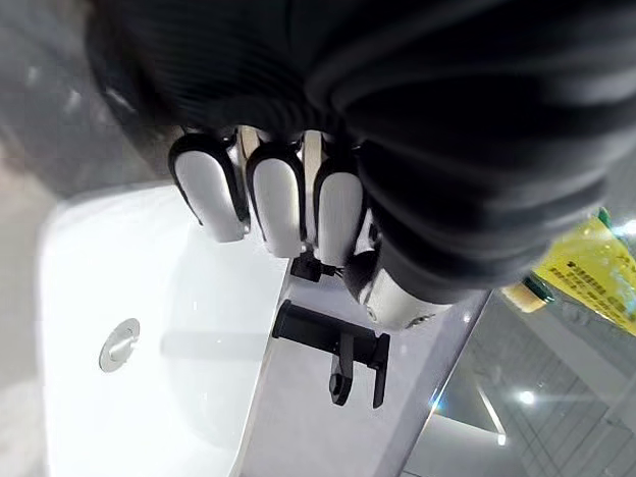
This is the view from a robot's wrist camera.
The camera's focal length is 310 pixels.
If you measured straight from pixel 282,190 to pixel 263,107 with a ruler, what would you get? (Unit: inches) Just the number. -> 0.9
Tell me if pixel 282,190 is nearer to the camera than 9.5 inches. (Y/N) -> Y
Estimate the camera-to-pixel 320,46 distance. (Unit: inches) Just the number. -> 2.7
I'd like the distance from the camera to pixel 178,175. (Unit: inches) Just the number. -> 3.7
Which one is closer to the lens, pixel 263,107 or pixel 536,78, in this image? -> pixel 536,78
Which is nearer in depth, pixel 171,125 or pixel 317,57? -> pixel 317,57
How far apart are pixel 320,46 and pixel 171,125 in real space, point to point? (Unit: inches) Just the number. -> 3.0
